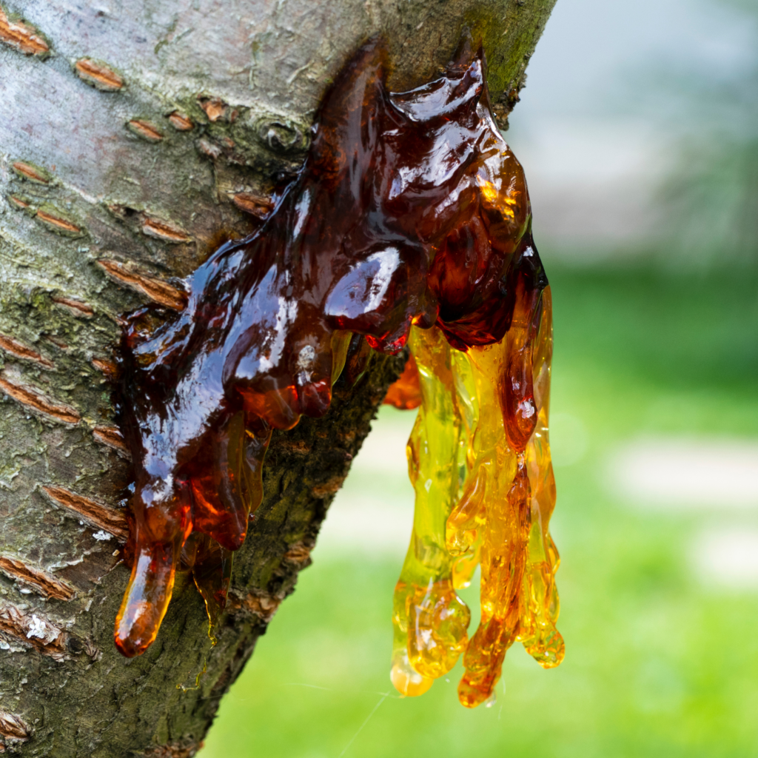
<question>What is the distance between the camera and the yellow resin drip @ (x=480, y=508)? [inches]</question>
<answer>About 7.4 inches</answer>
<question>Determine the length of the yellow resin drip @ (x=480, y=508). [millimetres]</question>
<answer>About 62 millimetres</answer>
